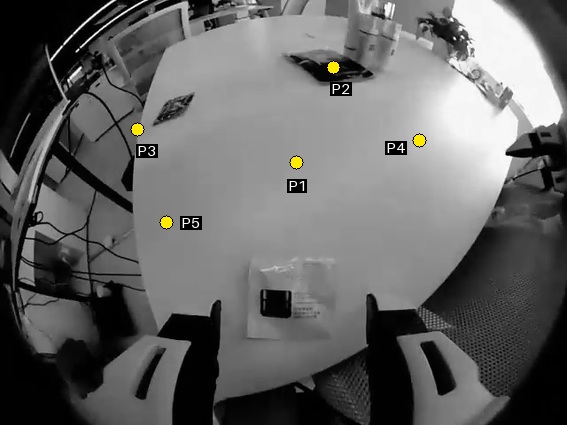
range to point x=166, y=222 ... 15 cm
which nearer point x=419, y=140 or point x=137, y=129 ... Point x=419, y=140
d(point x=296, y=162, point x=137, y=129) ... 207 cm
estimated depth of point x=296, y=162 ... 17 cm
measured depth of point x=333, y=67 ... 24 cm
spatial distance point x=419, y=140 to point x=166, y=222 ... 30 cm
